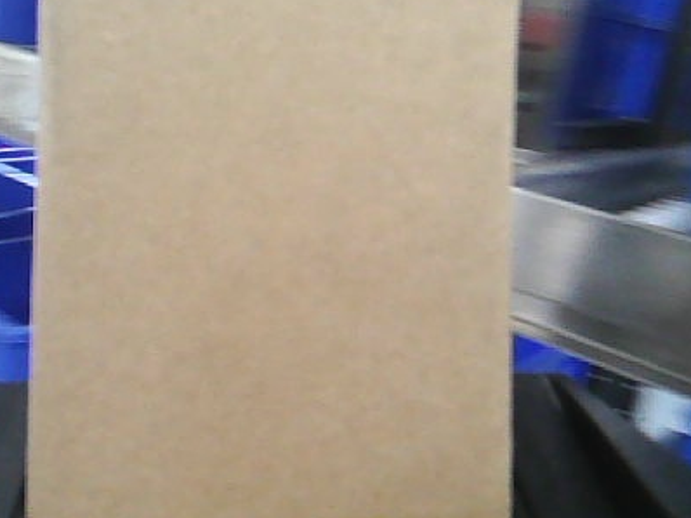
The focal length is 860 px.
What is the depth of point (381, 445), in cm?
8.3
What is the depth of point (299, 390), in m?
0.083
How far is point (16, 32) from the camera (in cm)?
104.3
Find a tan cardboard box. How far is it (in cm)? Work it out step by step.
Position in the image: (273, 230)
Edge pixels: (37, 223), (508, 232)
Span in pixels = sqrt((508 - 37)**2 + (232 - 223)**2) = 471 px
Physical span ~ 4.6 cm
Distance from the camera = focal length * physical span / span in pixels = 860 * 4.6 / 471 = 8.4 cm
